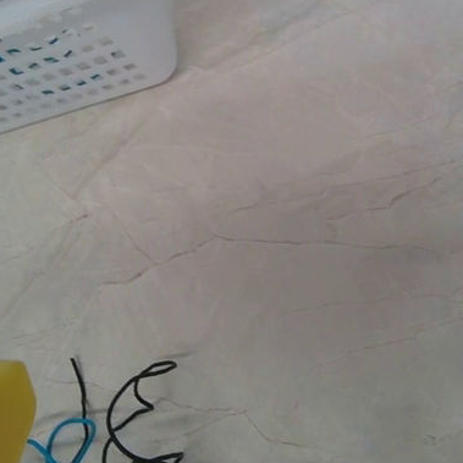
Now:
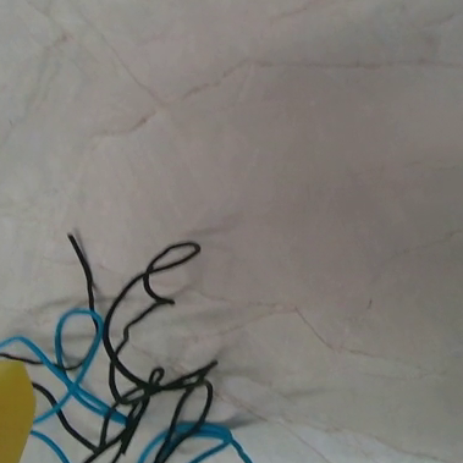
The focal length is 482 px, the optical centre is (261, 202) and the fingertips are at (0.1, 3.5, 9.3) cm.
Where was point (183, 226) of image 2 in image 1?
[162, 351]
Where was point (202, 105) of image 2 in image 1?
[182, 265]
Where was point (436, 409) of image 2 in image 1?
out of view
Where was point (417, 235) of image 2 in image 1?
[327, 354]
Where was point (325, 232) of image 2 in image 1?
[265, 354]
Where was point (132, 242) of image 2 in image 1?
[122, 364]
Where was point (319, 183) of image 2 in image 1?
[261, 319]
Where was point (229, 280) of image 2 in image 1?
[194, 391]
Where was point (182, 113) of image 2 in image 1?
[168, 270]
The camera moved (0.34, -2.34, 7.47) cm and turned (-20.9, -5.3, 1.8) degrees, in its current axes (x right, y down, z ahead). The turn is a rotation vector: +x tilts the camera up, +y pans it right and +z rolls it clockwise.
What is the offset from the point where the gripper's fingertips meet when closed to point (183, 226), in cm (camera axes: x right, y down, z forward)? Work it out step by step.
In image 1: (162, 351)
Lens distortion: small
Corrected for the turn = (162, 351) rotated by (20.9, 5.3, -1.8) degrees = (213, 172)
Shift in y = 172 - 226 = -54 px
Pixels from centre = 172 - 202 = -30 px
Depth = (focal length * move down - pixels from centre * move ahead) / shift = (482 * (-2.34) - (-30) * 7.47) / (-54) = (-1127.88 - (-224.1)) / (-54) = -903.78 / (-54) = 16.7 cm
Right of the camera = (x - centre x) * depth / focal length = (183 - 261) * 16.7 / 482 = -2.7 cm
Down from the camera = (y - centre y) * depth / focal length = (226 - 202) * 16.7 / 482 = 0.8 cm
From the fingertips = (right, down, depth) - fingertips = (-2.7, 0.8, 16.7) - (0.1, 3.5, 9.3) = (-2.8, -2.7, 7.4) cm
Would closing now pinch that exact spot? no
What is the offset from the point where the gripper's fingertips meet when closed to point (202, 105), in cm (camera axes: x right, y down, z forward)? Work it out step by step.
In image 1: (182, 265)
Lens distortion: small
Corrected for the turn = (182, 265) rotated by (20.9, 5.3, -1.8) degrees = (226, 89)
Shift in x = 226 - 202 = 24 px
Pixels from centre = 226 - 261 = -35 px
Depth = (focal length * move right - pixels from centre * move ahead) / shift = (482 * 0.34 - (-35) * 7.47) / 24 = (163.88 - (-261.45)) / 24 = 425.33 / 24 = 17.7 cm
Right of the camera = (x - centre x) * depth / focal length = (202 - 261) * 17.7 / 482 = -2.2 cm
Down from the camera = (y - centre y) * depth / focal length = (105 - 202) * 17.7 / 482 = -3.6 cm
From the fingertips = (right, down, depth) - fingertips = (-2.2, -3.6, 17.7) - (0.1, 3.5, 9.3) = (-2.3, -7.1, 8.4) cm
Would closing now pinch that exact spot? no
